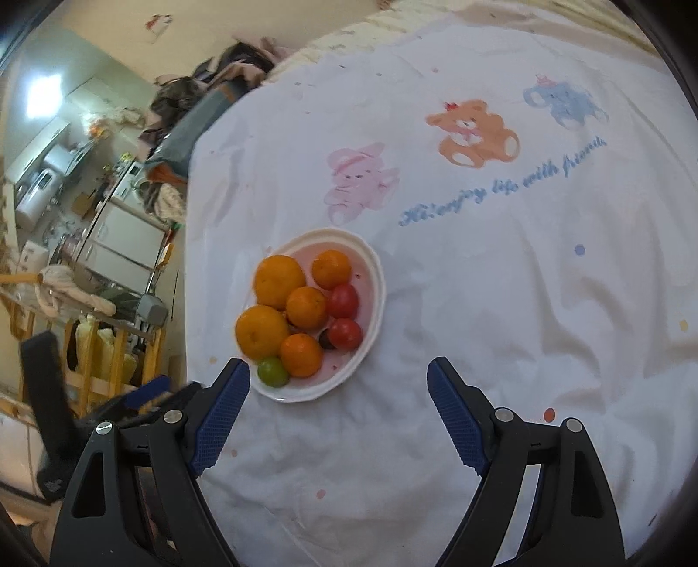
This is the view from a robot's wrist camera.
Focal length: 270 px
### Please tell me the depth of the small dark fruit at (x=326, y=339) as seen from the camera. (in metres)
Estimated at 0.257 metres.

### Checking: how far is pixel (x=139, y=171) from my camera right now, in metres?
Depth: 2.056 metres.

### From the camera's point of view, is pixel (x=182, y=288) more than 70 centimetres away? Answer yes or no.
Yes

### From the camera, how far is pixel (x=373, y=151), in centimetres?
It's 34.0 centimetres away.

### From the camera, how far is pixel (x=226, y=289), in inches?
I'd say 14.7 inches.

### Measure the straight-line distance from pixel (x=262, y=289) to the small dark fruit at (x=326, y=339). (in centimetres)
Close to 9.1 centimetres.

